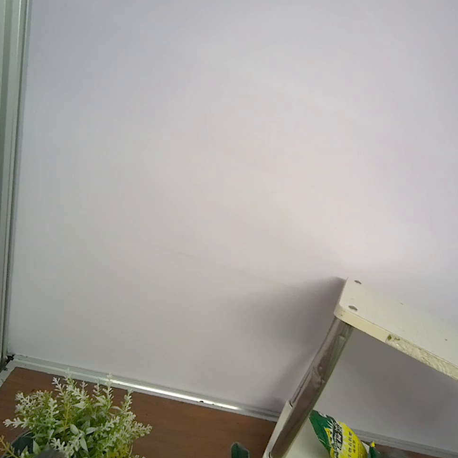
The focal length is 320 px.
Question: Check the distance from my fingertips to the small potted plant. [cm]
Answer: 31.1 cm

